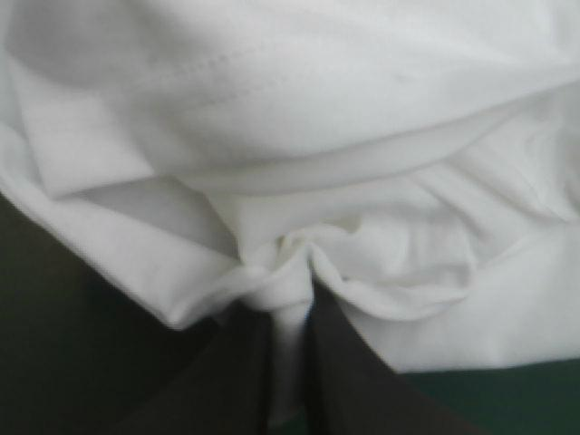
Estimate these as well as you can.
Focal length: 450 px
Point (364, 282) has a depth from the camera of 0.106 meters.
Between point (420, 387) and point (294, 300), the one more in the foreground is point (294, 300).
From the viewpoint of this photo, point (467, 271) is 0.110 meters away.
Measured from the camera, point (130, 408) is 0.110 meters away.
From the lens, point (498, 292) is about 0.116 meters away.
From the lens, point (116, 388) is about 0.109 meters away.
